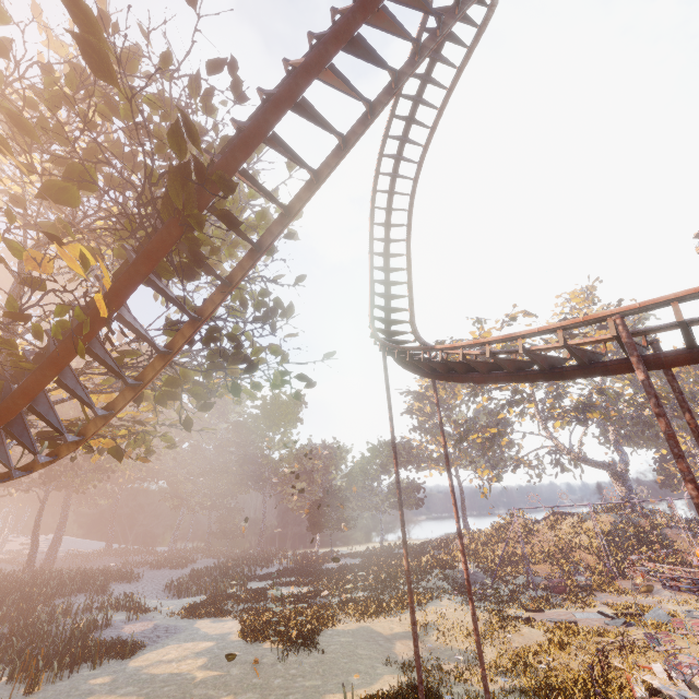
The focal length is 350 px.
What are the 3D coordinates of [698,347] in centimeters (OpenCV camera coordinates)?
(652, -3, 653)

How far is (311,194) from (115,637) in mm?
26194

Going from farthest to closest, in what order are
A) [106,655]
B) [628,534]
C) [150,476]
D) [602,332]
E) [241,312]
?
[150,476] → [602,332] → [628,534] → [106,655] → [241,312]

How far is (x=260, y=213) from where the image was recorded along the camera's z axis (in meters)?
12.6

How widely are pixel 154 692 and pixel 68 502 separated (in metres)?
50.7

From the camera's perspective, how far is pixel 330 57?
667cm

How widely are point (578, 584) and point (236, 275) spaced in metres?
36.7

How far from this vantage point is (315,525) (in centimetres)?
4538

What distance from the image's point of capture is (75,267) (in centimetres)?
543

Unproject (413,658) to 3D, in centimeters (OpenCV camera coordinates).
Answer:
(267, 1289, 1460)

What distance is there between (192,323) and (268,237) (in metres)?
2.32

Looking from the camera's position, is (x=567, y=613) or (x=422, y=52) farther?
(x=567, y=613)

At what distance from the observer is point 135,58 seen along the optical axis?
864 centimetres

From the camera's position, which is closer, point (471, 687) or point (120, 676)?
point (471, 687)

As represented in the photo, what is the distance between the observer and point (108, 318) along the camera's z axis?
6383mm

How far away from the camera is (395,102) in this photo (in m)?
15.7

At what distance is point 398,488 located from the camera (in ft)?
39.9

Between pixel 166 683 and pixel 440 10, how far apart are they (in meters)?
27.5

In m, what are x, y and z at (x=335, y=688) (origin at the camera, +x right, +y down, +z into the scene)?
(-0.49, 12.20, 12.58)

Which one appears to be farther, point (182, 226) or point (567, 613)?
point (567, 613)

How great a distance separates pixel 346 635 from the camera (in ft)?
59.1

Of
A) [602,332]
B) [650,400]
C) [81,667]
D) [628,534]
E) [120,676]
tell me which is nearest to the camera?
[650,400]

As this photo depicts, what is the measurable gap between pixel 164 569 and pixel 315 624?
134ft
